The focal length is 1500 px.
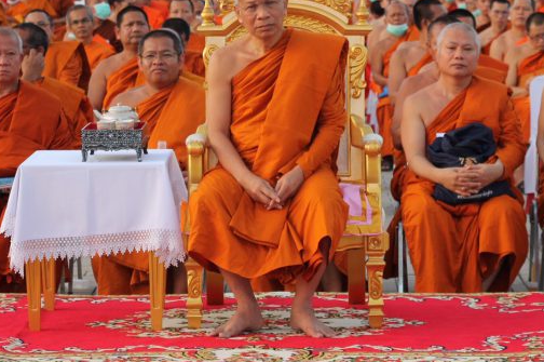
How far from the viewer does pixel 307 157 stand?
5713 millimetres

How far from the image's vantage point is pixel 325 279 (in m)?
7.09

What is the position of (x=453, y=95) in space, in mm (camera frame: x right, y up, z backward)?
(845, 396, -6950)

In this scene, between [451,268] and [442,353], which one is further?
[451,268]

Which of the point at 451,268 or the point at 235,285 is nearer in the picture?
the point at 235,285

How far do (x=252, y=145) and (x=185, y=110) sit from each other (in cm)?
149

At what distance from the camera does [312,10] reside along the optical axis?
6.72 meters

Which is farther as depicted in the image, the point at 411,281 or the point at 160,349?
the point at 411,281

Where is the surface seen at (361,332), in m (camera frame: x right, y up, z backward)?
(0.34, -0.57, -5.65)

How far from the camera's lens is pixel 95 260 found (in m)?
7.01

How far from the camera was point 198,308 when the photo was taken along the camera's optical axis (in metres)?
5.72

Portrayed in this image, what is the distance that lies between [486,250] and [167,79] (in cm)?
181

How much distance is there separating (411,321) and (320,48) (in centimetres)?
112

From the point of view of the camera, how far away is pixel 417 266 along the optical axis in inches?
264

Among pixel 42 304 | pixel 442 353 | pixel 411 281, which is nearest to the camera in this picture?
pixel 442 353

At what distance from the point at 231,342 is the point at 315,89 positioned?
1042 mm

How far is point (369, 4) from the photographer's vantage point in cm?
1630

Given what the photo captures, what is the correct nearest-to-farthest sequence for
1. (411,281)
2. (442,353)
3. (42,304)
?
(442,353) → (42,304) → (411,281)

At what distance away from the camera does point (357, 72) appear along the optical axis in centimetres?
659

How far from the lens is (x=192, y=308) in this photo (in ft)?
18.7

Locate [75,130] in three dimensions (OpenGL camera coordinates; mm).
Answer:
(-938, 242, -7143)

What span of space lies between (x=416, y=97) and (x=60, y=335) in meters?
2.22

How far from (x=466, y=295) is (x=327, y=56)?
1.24 metres
